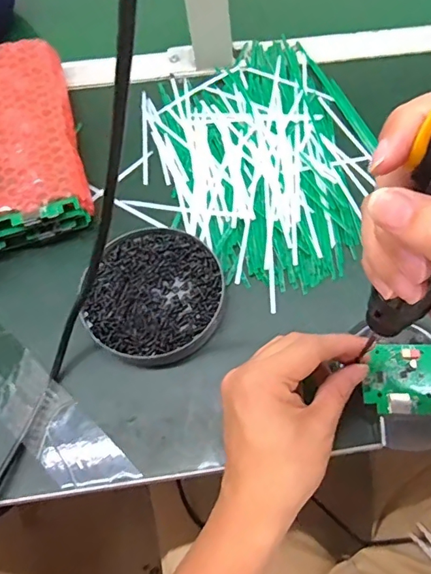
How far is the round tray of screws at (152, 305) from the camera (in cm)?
39.5
